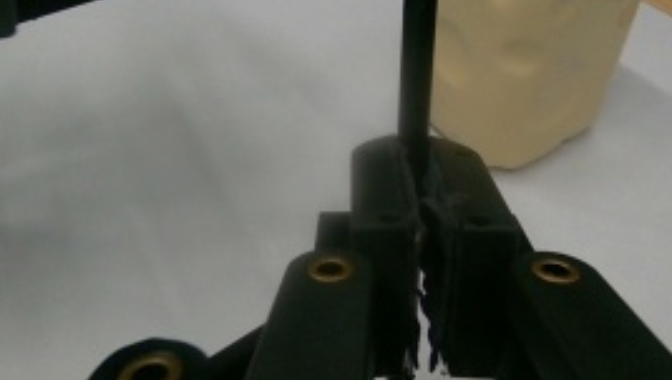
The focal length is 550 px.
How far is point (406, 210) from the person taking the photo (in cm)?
8.2

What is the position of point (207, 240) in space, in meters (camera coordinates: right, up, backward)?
(-0.062, -0.024, -0.271)

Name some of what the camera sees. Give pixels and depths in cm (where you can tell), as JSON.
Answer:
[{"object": "brush", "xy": [416, 23]}, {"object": "cup", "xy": [529, 23], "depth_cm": 20.4}]

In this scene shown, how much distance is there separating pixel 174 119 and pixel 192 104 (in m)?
0.015

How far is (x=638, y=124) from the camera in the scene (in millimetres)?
293

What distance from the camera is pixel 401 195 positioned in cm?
8.5

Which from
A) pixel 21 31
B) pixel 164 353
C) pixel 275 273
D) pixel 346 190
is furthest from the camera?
pixel 21 31

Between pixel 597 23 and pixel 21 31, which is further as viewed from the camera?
pixel 21 31

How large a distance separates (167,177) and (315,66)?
0.118 m

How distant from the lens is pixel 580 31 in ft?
0.713

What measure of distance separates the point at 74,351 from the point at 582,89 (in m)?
0.255

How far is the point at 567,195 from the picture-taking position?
26.8 cm

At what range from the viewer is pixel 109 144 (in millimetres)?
320

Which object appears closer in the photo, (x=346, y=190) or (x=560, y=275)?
(x=560, y=275)

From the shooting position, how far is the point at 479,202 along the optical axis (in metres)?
0.082

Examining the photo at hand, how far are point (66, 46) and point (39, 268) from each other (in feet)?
0.618

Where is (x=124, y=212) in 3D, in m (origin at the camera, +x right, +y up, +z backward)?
(-0.109, -0.011, -0.286)

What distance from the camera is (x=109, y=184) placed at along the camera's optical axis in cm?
30.0
